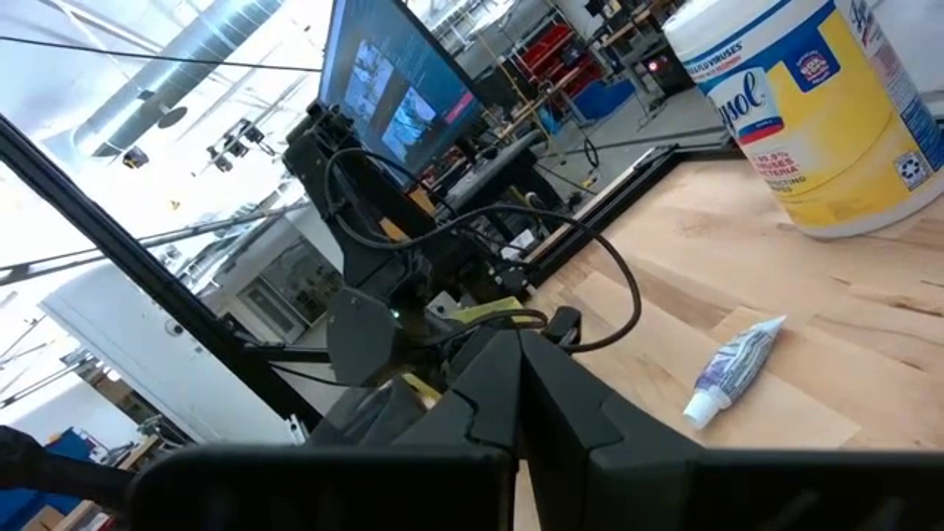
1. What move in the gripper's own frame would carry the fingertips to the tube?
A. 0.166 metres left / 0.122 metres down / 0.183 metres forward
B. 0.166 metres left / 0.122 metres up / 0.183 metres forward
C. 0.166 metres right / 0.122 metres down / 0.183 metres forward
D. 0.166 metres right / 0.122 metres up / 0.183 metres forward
C.
